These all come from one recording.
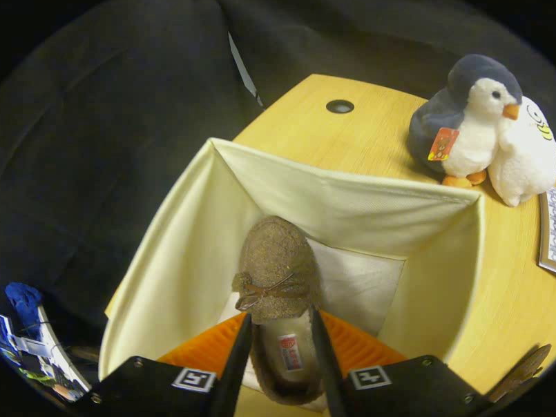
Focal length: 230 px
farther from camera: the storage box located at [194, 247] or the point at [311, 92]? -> the point at [311, 92]
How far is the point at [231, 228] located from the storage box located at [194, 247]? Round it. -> approximately 5 centimeters
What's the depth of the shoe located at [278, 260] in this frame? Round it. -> approximately 19 centimeters
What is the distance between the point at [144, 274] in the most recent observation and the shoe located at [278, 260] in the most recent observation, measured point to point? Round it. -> approximately 11 centimeters
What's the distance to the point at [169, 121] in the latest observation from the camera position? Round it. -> approximately 62 centimeters
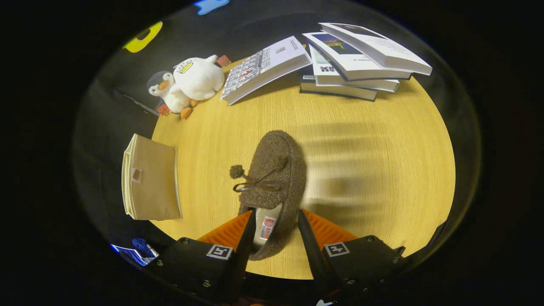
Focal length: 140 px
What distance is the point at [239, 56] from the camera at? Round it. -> approximately 40 centimeters
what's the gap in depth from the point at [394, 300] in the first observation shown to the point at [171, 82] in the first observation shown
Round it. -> approximately 33 centimeters
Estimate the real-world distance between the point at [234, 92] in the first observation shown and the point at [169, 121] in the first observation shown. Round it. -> approximately 28 centimeters
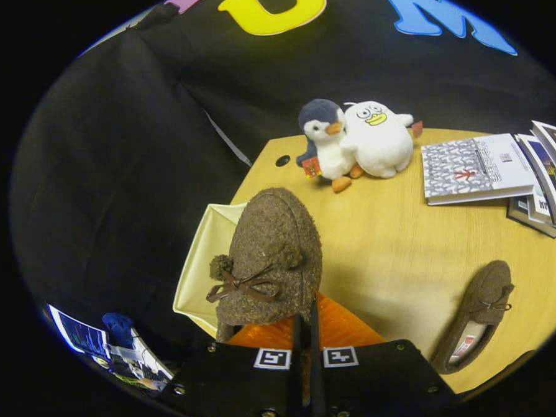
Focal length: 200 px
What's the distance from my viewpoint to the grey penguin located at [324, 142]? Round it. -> approximately 40 centimeters
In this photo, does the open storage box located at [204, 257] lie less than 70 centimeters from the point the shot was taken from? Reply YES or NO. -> YES
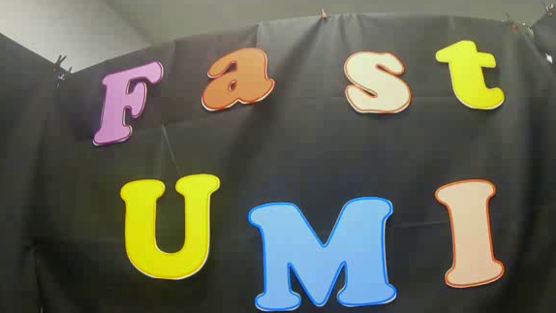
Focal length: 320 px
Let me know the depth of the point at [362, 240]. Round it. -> approximately 71 centimeters
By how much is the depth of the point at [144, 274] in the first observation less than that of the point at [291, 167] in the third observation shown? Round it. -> 51 centimeters
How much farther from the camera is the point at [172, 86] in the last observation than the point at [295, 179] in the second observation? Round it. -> 82 centimeters
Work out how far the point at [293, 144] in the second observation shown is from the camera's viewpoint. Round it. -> approximately 20 centimeters
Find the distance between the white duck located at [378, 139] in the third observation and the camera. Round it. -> approximately 35 centimeters
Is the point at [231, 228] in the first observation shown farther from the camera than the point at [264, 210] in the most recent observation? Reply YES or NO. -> NO
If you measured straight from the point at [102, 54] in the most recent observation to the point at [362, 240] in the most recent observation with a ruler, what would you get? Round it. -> approximately 290 centimeters
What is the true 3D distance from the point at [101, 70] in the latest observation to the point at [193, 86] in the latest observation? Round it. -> approximately 49 centimeters
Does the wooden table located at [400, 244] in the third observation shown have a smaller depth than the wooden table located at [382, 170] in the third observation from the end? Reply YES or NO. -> NO
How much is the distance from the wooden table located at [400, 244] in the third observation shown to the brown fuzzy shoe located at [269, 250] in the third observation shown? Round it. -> approximately 32 centimeters
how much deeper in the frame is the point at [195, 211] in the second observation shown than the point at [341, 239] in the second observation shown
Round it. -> approximately 23 centimeters
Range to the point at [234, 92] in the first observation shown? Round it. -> approximately 75 centimeters
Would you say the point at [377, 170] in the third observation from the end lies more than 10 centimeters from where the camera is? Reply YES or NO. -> YES
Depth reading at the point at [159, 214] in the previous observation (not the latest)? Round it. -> approximately 83 centimeters
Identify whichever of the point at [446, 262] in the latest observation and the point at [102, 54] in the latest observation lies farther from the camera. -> the point at [102, 54] in the latest observation
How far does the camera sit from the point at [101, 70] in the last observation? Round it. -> approximately 112 centimeters
